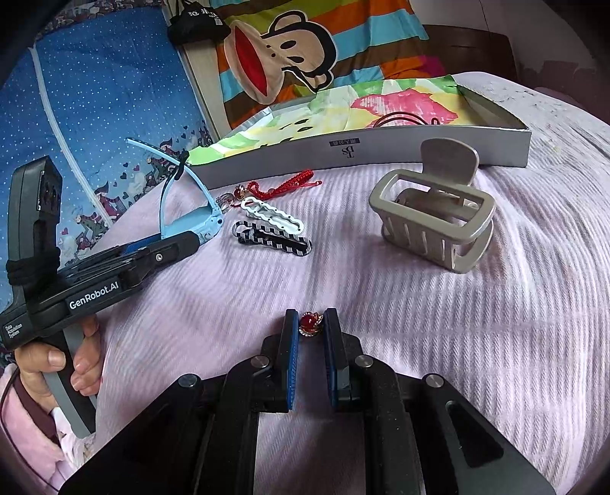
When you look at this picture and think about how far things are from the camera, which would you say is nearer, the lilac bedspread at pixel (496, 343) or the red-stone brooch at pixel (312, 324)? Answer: lilac bedspread
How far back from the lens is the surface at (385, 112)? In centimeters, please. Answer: 27.0
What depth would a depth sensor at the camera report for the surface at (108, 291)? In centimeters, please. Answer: 8.9
